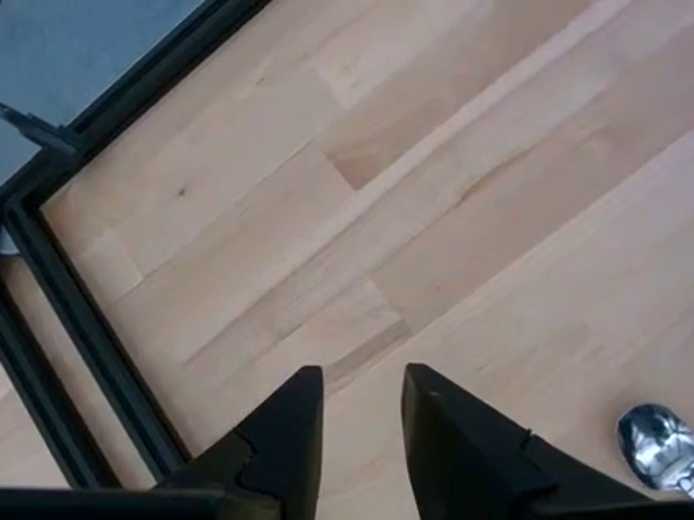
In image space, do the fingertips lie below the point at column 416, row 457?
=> no
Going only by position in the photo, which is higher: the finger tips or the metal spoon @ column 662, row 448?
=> the finger tips
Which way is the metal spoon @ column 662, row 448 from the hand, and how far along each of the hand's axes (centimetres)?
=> 17.6 to the right, 11.3 down and 13.8 forward
